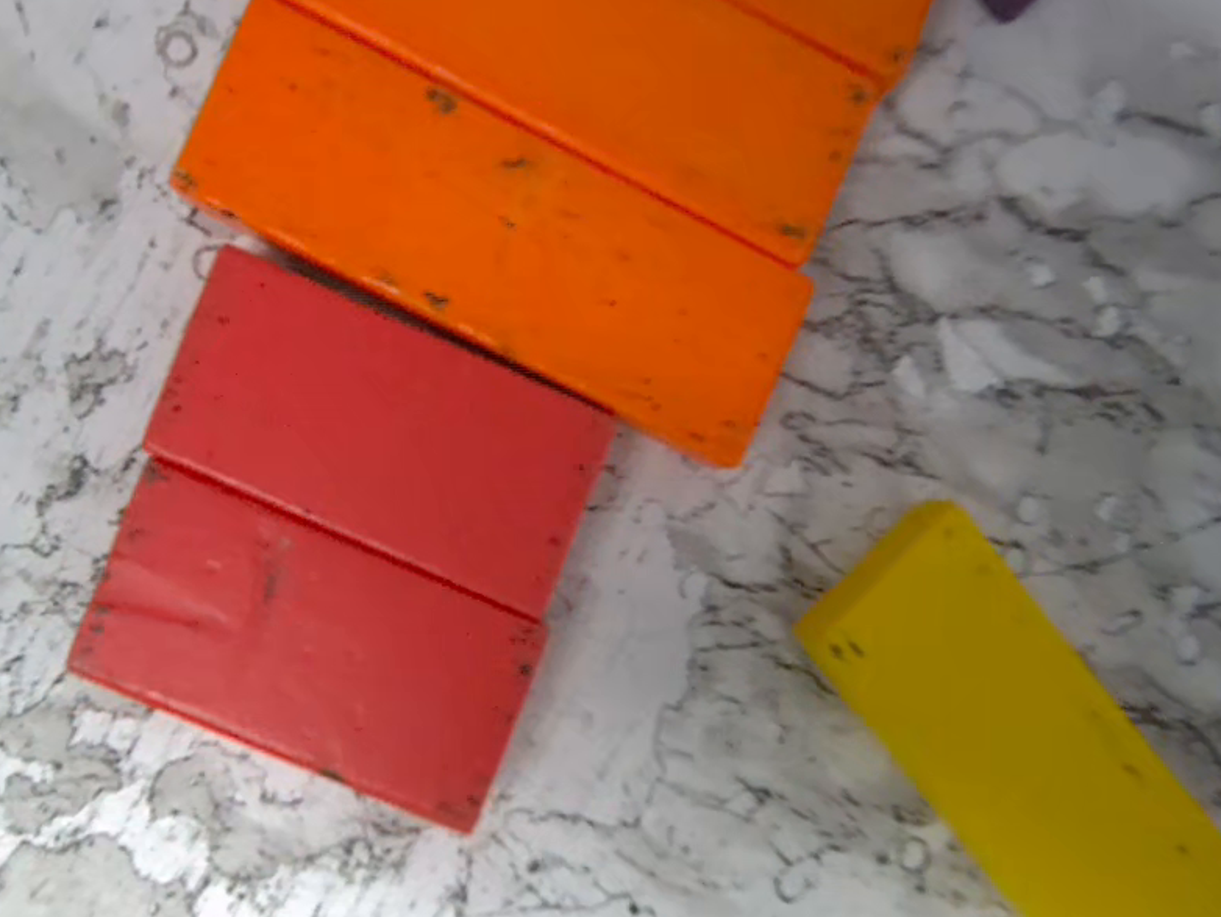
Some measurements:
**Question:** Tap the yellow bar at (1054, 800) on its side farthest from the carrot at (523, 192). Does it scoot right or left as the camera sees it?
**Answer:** left

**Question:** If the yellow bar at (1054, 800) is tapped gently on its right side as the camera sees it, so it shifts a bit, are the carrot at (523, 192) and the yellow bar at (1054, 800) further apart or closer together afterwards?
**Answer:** closer together

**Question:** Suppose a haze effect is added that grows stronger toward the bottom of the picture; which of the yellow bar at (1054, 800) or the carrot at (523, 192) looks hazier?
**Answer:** the yellow bar

